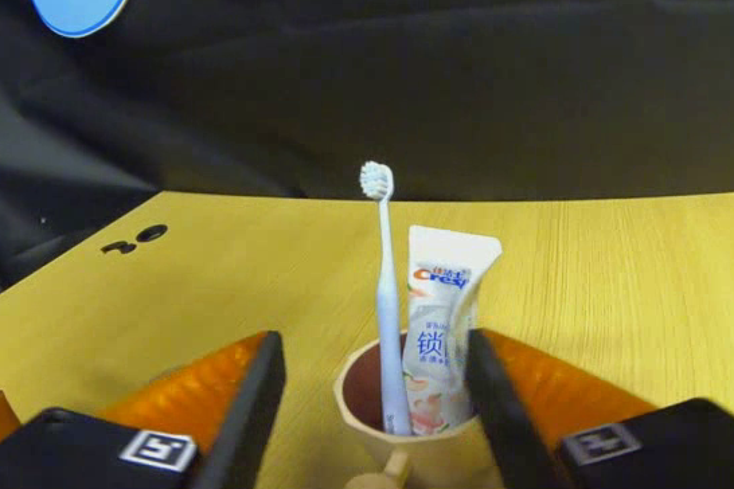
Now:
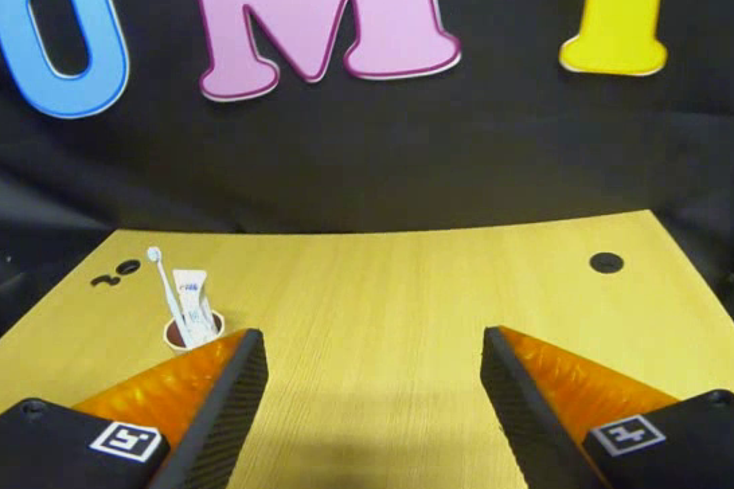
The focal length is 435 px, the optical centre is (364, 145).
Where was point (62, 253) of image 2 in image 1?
[102, 217]
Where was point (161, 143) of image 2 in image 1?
[185, 62]
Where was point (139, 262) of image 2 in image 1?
[167, 228]
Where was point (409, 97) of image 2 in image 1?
out of view
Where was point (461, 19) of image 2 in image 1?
out of view
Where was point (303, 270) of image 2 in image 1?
[367, 252]
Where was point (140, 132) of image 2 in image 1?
[160, 49]
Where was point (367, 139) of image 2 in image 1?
[470, 32]
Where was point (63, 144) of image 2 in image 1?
[94, 79]
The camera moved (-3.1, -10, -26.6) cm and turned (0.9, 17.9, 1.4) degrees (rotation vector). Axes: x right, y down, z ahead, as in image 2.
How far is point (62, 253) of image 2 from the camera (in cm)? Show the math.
Match in image 1: (102, 217)
Lens distortion: too large to triangulate
Depth by eye ≈ 83.5 cm
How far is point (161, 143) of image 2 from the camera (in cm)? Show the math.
Match in image 1: (185, 62)
Lens distortion: too large to triangulate
Depth by eye ≈ 68.3 cm
